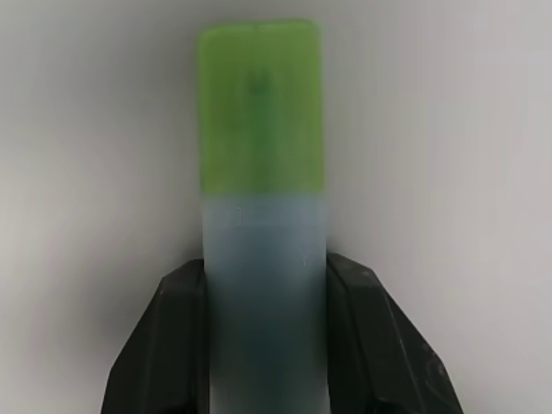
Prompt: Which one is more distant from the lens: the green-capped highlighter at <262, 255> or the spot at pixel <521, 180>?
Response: The spot at pixel <521, 180>.

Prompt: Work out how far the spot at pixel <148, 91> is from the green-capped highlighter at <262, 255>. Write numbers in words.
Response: Five centimetres.

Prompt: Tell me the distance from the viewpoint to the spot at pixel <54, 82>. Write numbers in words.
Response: Twelve centimetres.

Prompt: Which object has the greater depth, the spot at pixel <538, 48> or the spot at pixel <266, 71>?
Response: The spot at pixel <538, 48>.

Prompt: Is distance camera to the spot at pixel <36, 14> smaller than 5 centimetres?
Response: No.

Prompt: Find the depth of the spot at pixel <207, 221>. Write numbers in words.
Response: Eleven centimetres.

